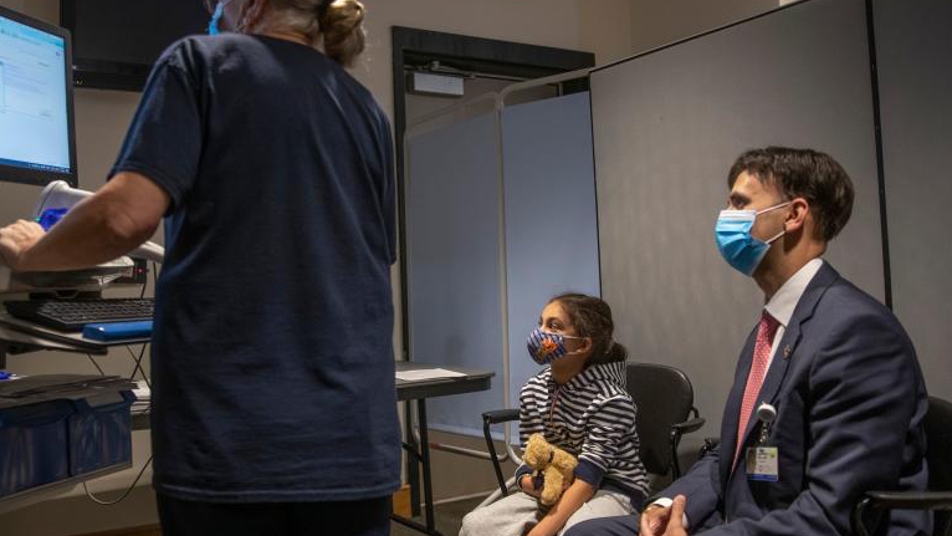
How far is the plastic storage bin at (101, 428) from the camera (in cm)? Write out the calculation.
Endpoints: (99, 395), (99, 472)
Physical span ~ 14.6 cm
Span in pixels = 472 - 395 = 77 px
Focal length ~ 840 px
Depth = focal length * physical span / span in pixels = 840 * 14.6 / 77 = 159.3 cm
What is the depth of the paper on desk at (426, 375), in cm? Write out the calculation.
Endpoints: (395, 378), (463, 372)
Physical span ~ 19.1 cm
Span in pixels = sqrt((463 - 395)**2 + (378 - 372)**2) = 68 px
Depth = focal length * physical span / span in pixels = 840 * 19.1 / 68 = 235.9 cm
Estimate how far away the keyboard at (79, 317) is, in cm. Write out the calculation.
Endpoints: (8, 314), (153, 314)
Physical span ~ 23.4 cm
Span in pixels = 153 - 8 = 145 px
Depth = focal length * physical span / span in pixels = 840 * 23.4 / 145 = 135.6 cm
